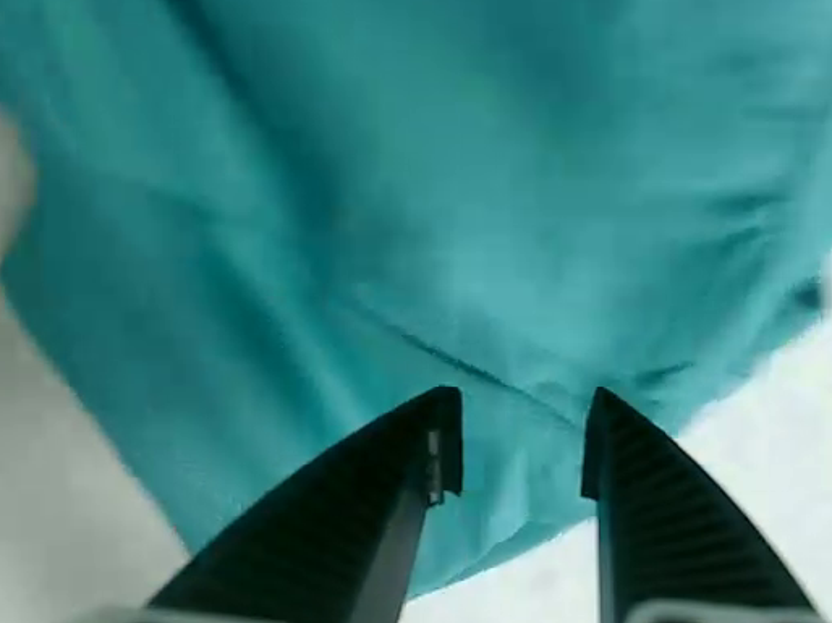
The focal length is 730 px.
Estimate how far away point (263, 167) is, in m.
0.153
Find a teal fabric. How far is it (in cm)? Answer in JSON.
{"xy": [454, 164], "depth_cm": 15.3}
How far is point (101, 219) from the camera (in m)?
0.155
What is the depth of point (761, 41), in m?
0.145
